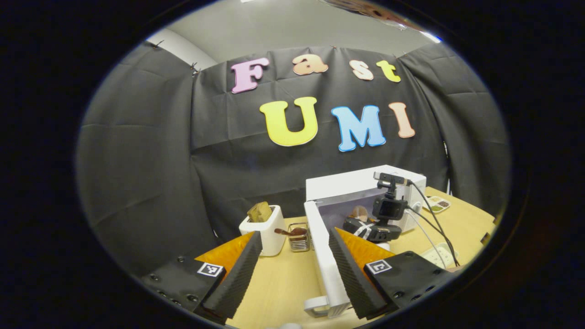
Pixel (347, 236) has a depth from the camera of 12.1 centimetres.
Along the camera's viewing axis, pixel (337, 201) is 40.7 centimetres out.
The distance of pixel (330, 131) from pixel (173, 170) is about 91.8 centimetres.
Depth comparison of pixel (213, 240) and pixel (395, 174): the farther is pixel (213, 240).
The camera is separated from pixel (330, 131) by 81.5 centimetres.
From the viewpoint of this photo, pixel (360, 149) is 82.1 centimetres away.
Along the camera's viewing axis, pixel (173, 170) is 58.4 centimetres out.
